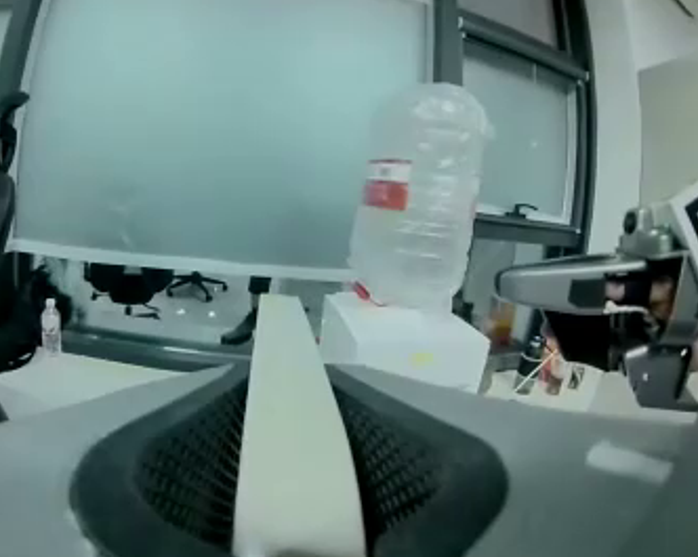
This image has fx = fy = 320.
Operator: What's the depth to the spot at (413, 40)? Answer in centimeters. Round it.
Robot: It's 108 centimeters away.
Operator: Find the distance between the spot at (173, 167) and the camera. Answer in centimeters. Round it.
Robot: About 95 centimeters from the camera.
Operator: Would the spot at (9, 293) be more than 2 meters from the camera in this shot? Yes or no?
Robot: no
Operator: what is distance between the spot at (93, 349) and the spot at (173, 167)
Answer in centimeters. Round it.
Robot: It comes to 79 centimeters.
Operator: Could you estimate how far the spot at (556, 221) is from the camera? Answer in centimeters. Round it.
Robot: I'd estimate 148 centimeters.
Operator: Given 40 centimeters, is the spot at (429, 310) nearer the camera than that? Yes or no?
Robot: no
